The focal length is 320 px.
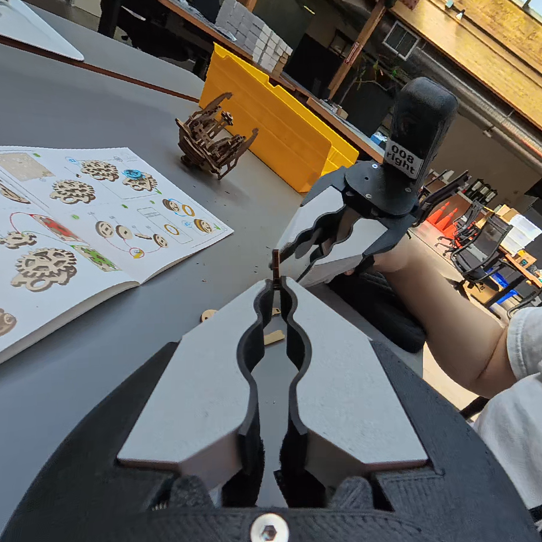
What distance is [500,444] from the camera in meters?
0.243

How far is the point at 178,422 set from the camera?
6.9 centimetres

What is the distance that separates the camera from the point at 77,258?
0.190m

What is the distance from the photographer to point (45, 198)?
234 millimetres

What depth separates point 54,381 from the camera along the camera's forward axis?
0.478 feet

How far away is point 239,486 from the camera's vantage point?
149mm

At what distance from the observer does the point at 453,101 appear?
0.249 m

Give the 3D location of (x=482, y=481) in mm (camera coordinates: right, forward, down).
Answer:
(40, 55, 40)

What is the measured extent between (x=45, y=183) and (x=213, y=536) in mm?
268

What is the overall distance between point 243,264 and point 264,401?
0.485 feet

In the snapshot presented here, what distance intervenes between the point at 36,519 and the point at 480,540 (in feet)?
0.246

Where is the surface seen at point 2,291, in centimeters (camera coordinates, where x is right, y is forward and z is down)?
(-12.3, 15.1, 1.1)

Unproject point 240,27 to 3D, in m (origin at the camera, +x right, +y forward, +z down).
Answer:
(-0.250, 3.067, -2.035)

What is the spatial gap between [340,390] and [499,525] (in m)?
0.037

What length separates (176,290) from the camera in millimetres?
238

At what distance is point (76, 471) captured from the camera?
0.195ft
